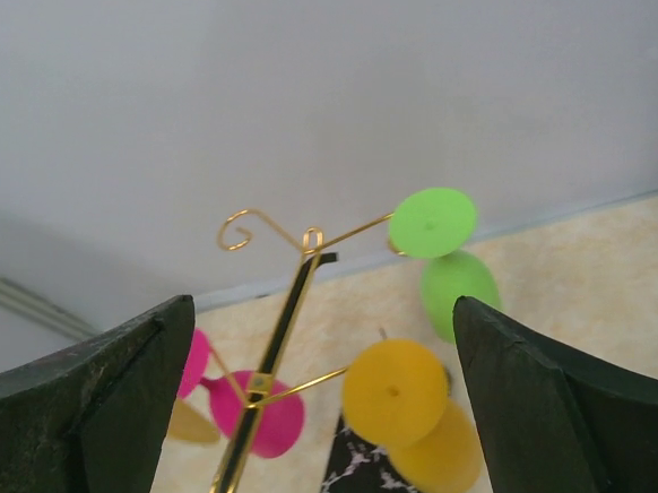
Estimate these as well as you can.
distance camera the surface at x=357, y=362
0.328 m
How far off is the surface at x=531, y=214 from whoever took this picture?
0.650 m
Check whether the distance from the camera to the surface at x=458, y=159 is below 0.9 m. Yes or no?
yes
Estimate the distance between the camera and the surface at x=7, y=154.
0.606 m
Guess how far the surface at x=510, y=208 is from the lens.
0.651 m
Estimate the camera's range to the surface at x=226, y=96.
0.524 m
So how far away from us is the surface at x=530, y=187 in this picture?
0.616 m
Could you tell me how far apart the surface at x=226, y=96 and the surface at x=531, y=214 really are?
0.459 m
